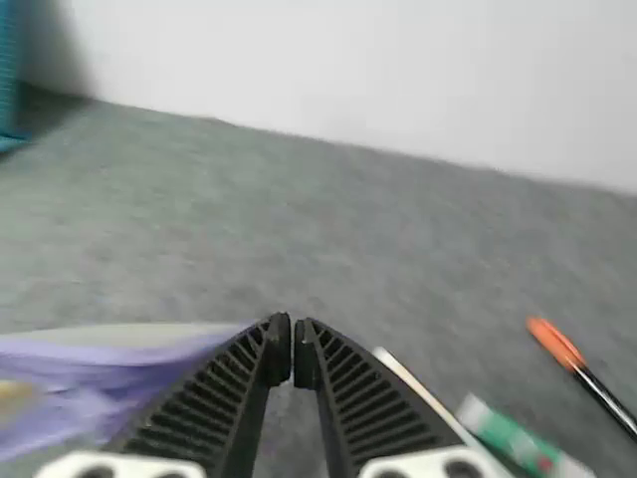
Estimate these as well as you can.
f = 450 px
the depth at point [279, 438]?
294 mm
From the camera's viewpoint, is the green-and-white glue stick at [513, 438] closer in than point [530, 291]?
Yes
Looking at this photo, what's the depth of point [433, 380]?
313 mm
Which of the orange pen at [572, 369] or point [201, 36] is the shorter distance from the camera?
The orange pen at [572, 369]
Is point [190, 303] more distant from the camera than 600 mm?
No
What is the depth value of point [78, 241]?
418 mm
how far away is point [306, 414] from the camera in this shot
302 mm
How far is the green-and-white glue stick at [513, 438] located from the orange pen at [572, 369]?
72 mm
